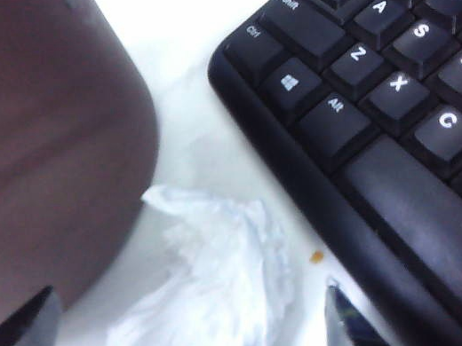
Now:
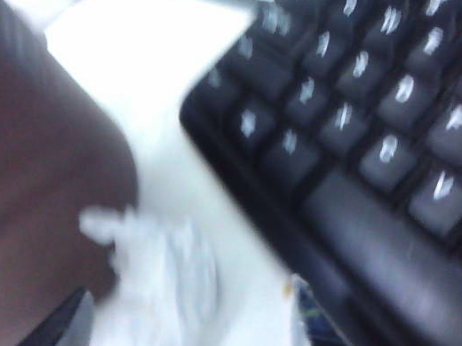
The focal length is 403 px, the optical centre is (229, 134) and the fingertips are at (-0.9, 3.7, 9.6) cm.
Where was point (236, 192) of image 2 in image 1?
[268, 155]
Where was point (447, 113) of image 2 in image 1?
out of view
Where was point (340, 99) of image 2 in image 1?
[397, 61]
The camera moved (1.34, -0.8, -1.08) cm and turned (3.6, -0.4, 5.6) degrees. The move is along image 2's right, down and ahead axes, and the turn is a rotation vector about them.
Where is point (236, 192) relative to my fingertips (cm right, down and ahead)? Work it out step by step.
In image 1: (268, 155)
Lens distortion: small
Without the rotation = (268, 155) rotated by (-3.6, 0.4, -5.6) degrees = (274, 176)
Shift in x = 274 - 236 = 38 px
Pixels from centre = 274 - 229 = 45 px
Depth = (focal length * move right - pixels from centre * move ahead) / shift = (403 * 1.34 - 45 * (-1.08)) / 38 = (540.02 - (-48.6)) / 38 = 588.62 / 38 = 15.5 cm
Right of the camera = (x - centre x) * depth / focal length = (236 - 229) * 15.5 / 403 = 0.3 cm
Down from the camera = (y - centre y) * depth / focal length = (192 - 134) * 15.5 / 403 = 2.2 cm
From the fingertips = (right, down, depth) - fingertips = (0.3, 2.2, 15.5) - (-0.9, 3.7, 9.6) = (1.2, -1.5, 5.9) cm
Would closing now pinch that exact spot? no
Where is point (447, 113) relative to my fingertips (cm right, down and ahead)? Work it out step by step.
In image 1: out of view, so can't triangulate
Depth by eye: about 12.5 cm
Right of the camera = (x - centre x) * depth / focal length = (447 - 229) * 12.5 / 403 = 6.8 cm
Down from the camera = (y - centre y) * depth / focal length = (113 - 134) * 12.5 / 403 = -0.7 cm
From the fingertips = (right, down, depth) - fingertips = (6.8, -0.7, 12.5) - (-0.9, 3.7, 9.6) = (7.7, -4.4, 2.9) cm
Would closing now pinch that exact spot? no
